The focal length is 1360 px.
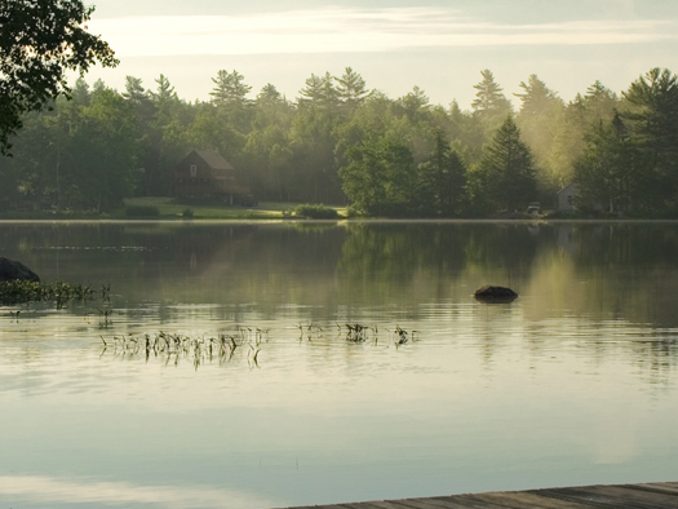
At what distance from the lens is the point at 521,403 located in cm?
2206

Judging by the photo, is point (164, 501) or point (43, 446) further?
point (43, 446)

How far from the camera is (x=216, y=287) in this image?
1773 inches

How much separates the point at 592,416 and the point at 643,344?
380 inches

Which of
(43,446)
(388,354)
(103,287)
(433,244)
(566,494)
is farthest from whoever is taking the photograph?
(433,244)

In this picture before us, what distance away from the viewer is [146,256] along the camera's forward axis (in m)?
63.4

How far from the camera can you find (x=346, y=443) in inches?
727

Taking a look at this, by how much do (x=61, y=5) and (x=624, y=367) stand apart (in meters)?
13.8

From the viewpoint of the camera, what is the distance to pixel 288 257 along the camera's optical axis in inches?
2512

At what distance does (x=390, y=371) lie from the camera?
25.5 metres

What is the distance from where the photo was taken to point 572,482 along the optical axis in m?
16.5

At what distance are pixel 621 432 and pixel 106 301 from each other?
21.7 meters

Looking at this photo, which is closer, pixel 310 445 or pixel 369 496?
pixel 369 496

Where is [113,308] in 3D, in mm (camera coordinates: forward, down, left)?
(36830, 1471, 6175)

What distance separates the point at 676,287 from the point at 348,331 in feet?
59.7

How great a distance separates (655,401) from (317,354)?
7.82 m

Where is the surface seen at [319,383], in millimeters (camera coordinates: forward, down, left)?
(24046, 2262, 348)

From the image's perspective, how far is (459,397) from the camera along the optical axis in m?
22.6

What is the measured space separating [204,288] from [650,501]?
3133cm

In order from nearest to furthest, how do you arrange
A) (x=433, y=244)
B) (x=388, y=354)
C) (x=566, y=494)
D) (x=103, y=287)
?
(x=566, y=494) < (x=388, y=354) < (x=103, y=287) < (x=433, y=244)

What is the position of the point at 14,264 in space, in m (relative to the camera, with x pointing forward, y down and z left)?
(45.78, 0.34, 11.07)

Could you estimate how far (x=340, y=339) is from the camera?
30627 mm

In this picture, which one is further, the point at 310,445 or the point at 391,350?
the point at 391,350
